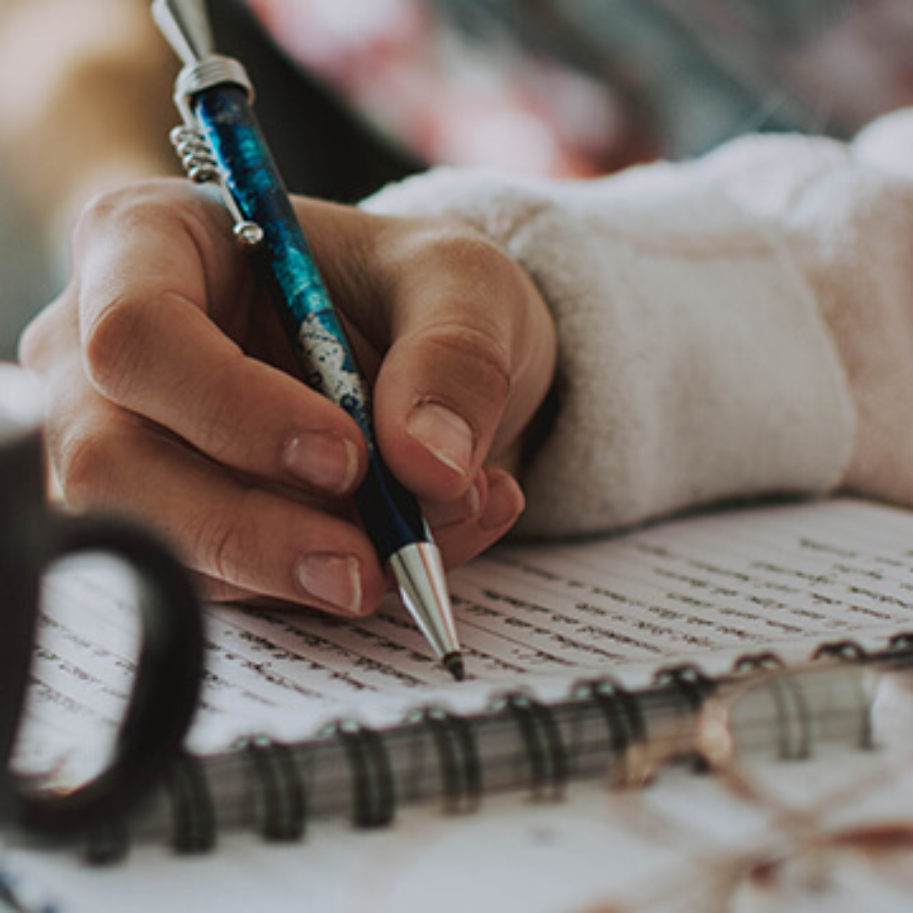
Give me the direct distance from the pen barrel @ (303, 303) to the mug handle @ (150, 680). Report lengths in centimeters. 11.8
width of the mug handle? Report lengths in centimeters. 2.5
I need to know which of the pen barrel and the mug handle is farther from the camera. pen barrel
